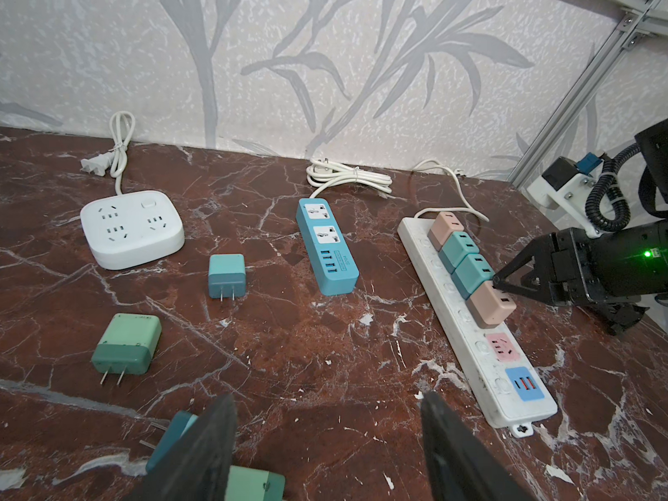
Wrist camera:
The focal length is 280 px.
[request] How far off is the marble table at (320, 347) from whoever took this picture (millimetres)? Just the number.
[reply] 326
[request] How far off is the pale green adapter at (256, 483) from whoever took this picture (millimetres)? Just the number.
[reply] 210
[request] How far off is the white power strip at (508, 412) from whoever took this picture (millimetres)? Just the number.
[reply] 298
[request] How far off is the pink adapter at (491, 306) from whoever took this picture (millimetres)? Just the number.
[reply] 351
[request] How far off is the spot at pixel (551, 146) from whoever took this picture (millimetres)? Just the number.
[reply] 741
[request] How far off is the spot at pixel (195, 475) from whoever took this picture (millimetres)? Just the number.
[reply] 68
[request] Camera distance of the spot at pixel (236, 309) (millimetres)? Just the number.
[reply] 330
